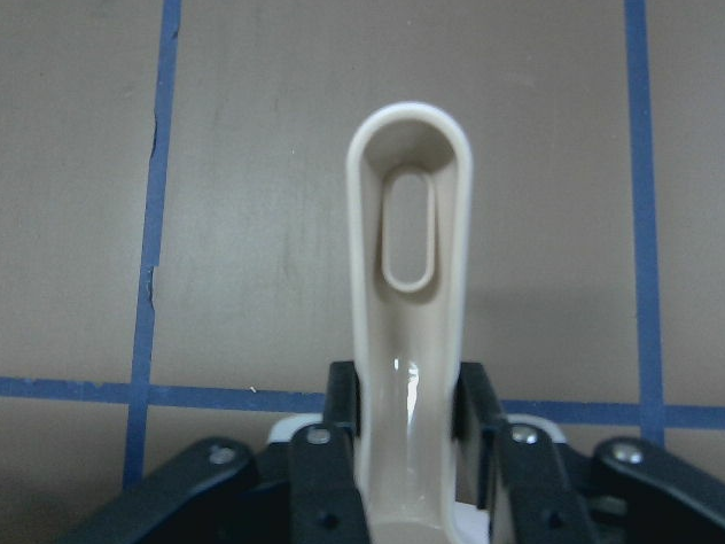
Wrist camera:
pixel (375, 340) z distance from camera = 16.2 cm
pixel (164, 53) z distance from camera = 30.0 cm
pixel (576, 180) z distance from camera = 25.2 cm
pixel (563, 17) z distance from camera = 26.9 cm
pixel (357, 175) z distance from camera = 14.7 cm
pixel (59, 279) z distance from camera = 28.4 cm
pixel (164, 53) ↔ pixel (375, 340) distance = 23.1 cm
